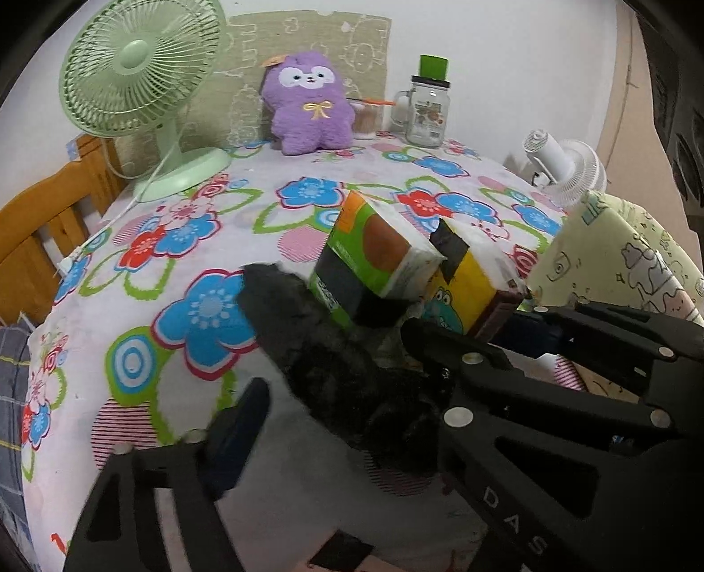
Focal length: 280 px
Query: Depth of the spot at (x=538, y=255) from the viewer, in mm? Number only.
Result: 228
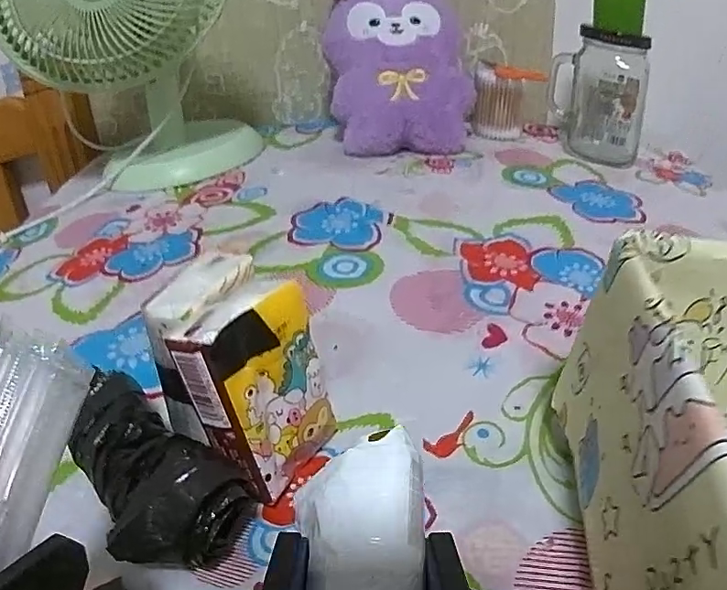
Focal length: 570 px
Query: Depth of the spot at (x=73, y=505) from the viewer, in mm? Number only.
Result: 209
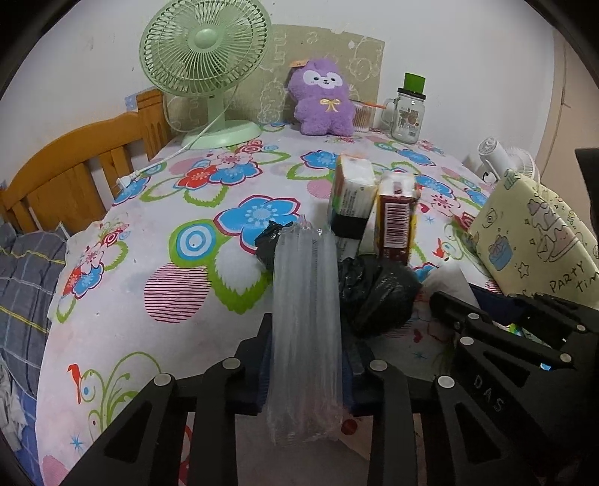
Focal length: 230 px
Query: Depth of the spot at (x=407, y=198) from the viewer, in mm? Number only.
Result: 115
